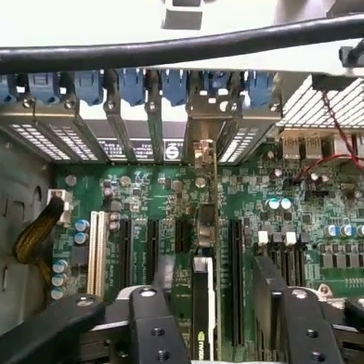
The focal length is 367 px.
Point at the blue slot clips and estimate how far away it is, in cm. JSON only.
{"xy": [131, 85], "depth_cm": 16.9}
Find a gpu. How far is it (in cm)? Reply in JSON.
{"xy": [204, 316], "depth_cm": 19.9}
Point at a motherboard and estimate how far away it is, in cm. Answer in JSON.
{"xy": [327, 223], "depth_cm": 28.5}
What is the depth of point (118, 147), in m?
0.241
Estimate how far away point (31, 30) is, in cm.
14.0
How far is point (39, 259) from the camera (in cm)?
25.5
